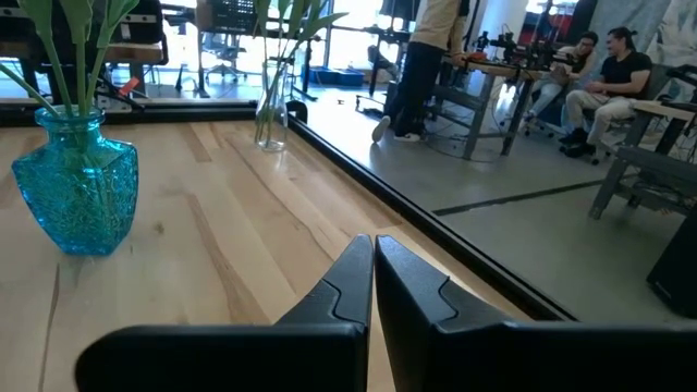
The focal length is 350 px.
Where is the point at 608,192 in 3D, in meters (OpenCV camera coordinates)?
(1.804, 0.001, 2.405)

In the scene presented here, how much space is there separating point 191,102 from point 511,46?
3.096 metres

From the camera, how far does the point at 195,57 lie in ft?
12.632

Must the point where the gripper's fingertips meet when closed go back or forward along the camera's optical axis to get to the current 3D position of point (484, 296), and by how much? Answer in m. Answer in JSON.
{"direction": "forward", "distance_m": 0.229}

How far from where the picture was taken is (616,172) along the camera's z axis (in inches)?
92.39

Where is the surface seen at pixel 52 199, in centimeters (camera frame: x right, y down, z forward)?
(-23.1, 0.6, 27.4)

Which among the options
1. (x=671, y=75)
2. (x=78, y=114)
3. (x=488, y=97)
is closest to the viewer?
(x=78, y=114)

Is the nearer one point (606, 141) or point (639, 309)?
point (639, 309)

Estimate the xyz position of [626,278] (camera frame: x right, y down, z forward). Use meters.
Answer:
(1.480, 0.455, 1.840)

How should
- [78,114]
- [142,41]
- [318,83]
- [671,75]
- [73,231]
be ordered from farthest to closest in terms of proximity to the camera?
[318,83], [671,75], [142,41], [73,231], [78,114]

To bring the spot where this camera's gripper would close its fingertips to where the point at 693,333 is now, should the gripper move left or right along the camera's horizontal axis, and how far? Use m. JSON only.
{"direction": "right", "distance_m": 0.026}

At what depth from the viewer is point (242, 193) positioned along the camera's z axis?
0.464 m

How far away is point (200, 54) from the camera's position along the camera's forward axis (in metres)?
3.778

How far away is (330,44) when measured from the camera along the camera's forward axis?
4808 mm

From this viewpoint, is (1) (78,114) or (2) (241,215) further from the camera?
(2) (241,215)

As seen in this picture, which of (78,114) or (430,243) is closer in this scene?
(78,114)

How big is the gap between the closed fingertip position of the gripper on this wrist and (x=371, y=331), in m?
0.200

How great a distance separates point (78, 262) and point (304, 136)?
1.452 feet

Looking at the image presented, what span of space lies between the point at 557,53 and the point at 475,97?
1.098 metres

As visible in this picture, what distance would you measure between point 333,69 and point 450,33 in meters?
2.171

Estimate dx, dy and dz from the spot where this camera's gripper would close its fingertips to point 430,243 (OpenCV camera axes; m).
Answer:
(0.088, 0.041, 0.303)

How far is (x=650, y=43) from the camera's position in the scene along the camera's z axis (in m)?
3.600

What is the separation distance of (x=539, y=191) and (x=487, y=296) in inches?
110.11

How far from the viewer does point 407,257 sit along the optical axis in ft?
0.287

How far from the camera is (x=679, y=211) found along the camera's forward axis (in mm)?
2168

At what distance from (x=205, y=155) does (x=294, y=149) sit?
0.150 meters

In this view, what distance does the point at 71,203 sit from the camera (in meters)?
0.279
